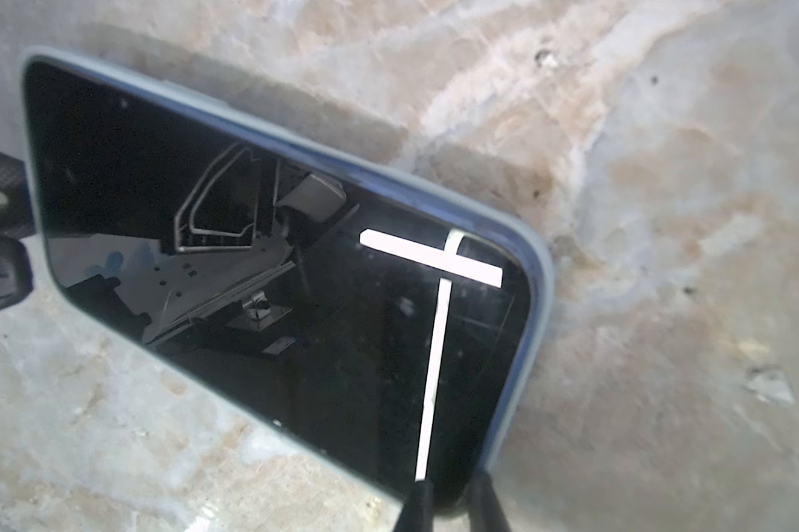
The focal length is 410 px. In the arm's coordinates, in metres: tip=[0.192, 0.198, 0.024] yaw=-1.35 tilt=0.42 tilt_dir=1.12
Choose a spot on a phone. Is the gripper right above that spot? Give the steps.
Phone: at (350, 297)
Going straight down, the gripper lands at: (454, 486)
Error right in the picture ≈ -0.026 m
Error up in the picture ≈ 0.044 m
Picture right, in the arm's axes = (cos(yaw), sin(yaw)) = (cos(-1.35), sin(-1.35)) = (0.219, -0.976)
Picture up, in the arm's axes = (-sin(yaw), cos(yaw)) = (0.976, 0.219)
Move = error right · picture right + error up · picture up = -0.026 · (0.219, -0.976) + 0.044 · (0.976, 0.219) = (0.037, 0.035) m
Goal = tip + move = (0.192, 0.198) + (0.037, 0.035) = (0.229, 0.233) m
Distance to move = √(0.037² + 0.035²) = 0.051 m
Lined up (within 0.02 m)? 0.051 ≥ 0.02, so no
